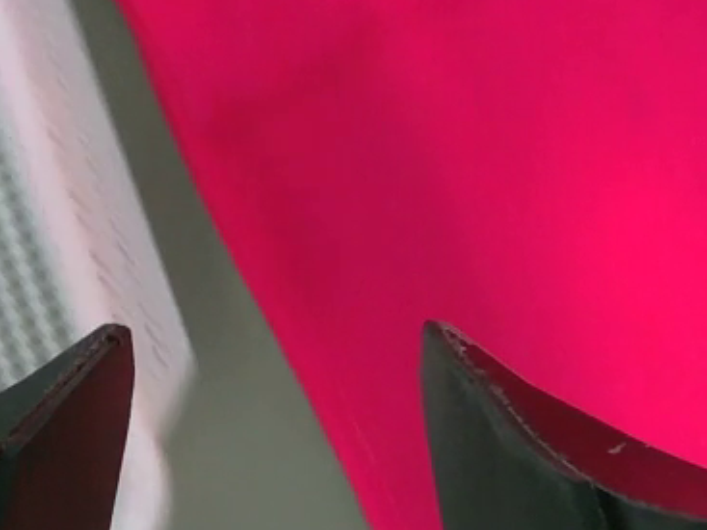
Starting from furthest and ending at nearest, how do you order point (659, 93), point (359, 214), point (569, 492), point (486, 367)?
1. point (359, 214)
2. point (659, 93)
3. point (486, 367)
4. point (569, 492)

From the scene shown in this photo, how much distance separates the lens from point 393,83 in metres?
0.283

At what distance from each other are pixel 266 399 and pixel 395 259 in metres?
0.084

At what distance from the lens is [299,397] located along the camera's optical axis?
317 millimetres

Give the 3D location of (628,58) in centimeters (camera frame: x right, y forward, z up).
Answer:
(9.2, 26.3, 7.0)

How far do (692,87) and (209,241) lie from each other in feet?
0.616

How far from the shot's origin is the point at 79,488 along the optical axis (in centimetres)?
10.7

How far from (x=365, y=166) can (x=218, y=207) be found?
6.5 cm

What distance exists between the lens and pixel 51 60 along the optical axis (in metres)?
0.285

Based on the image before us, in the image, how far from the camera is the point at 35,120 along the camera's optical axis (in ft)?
0.676

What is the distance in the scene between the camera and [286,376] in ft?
1.039

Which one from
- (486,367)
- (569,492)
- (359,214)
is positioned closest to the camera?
(569,492)

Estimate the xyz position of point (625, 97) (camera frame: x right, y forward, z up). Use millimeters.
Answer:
(91, 265, 57)

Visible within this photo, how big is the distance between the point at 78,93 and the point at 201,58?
53 mm

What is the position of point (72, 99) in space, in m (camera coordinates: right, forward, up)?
(-0.113, 0.291, 0.067)

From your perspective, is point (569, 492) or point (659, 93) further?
point (659, 93)

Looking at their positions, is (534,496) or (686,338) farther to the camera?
(686,338)

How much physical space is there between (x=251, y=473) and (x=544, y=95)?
196mm

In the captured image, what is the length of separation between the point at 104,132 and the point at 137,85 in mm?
25

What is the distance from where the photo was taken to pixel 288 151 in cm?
29.6

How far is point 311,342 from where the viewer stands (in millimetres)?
311

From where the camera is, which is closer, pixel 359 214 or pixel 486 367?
pixel 486 367

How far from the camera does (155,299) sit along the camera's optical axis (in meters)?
0.304
